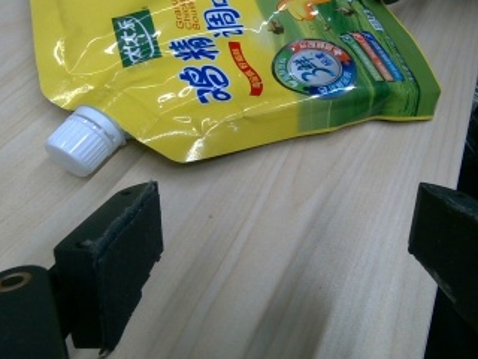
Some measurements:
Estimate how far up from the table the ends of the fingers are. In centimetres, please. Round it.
3
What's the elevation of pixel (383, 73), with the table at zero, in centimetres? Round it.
2
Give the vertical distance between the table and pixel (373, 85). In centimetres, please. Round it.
2
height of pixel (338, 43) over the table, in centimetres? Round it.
2
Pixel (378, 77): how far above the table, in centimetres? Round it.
2
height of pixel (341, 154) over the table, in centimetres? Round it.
0
